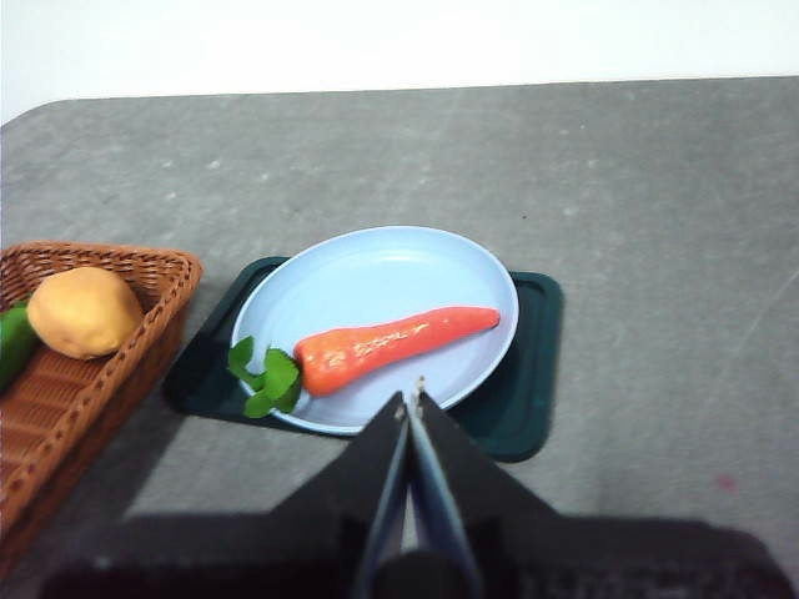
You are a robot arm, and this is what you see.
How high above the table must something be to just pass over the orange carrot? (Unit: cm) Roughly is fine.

5 cm

